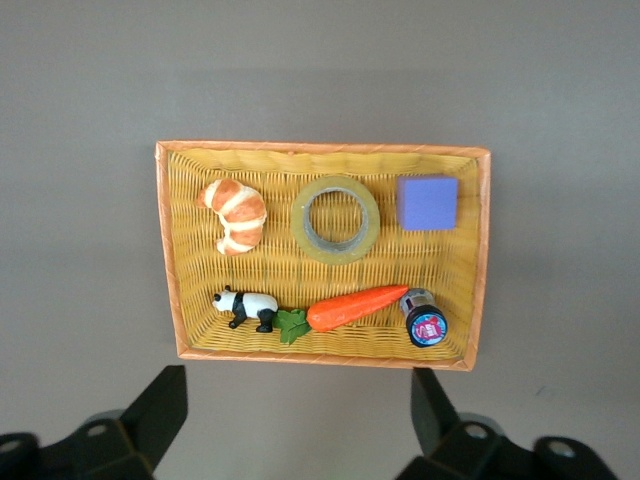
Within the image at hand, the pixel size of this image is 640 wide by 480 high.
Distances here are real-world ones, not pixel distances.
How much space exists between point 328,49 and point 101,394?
2.019ft

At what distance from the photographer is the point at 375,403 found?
0.595 meters

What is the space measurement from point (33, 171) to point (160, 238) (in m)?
0.197

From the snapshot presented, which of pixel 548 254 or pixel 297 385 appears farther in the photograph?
pixel 297 385

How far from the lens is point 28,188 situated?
0.540 meters

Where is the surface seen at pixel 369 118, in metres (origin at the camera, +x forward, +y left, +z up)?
(0.504, -0.060, 0.164)

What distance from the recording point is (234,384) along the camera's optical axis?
0.598 metres

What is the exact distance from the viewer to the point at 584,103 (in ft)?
1.605

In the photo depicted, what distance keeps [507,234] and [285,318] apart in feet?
1.072

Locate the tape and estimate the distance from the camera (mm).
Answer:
[334, 218], 529 mm

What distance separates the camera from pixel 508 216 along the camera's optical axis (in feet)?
1.720

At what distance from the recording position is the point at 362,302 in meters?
0.528

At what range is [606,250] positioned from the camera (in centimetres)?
52.9

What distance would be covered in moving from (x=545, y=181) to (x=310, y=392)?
451 millimetres

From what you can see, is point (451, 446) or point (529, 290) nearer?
point (451, 446)

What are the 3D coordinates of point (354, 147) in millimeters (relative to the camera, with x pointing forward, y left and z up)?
(450, -36, 112)

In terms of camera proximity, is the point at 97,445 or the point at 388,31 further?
the point at 388,31

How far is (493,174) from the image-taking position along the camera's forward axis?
513 millimetres
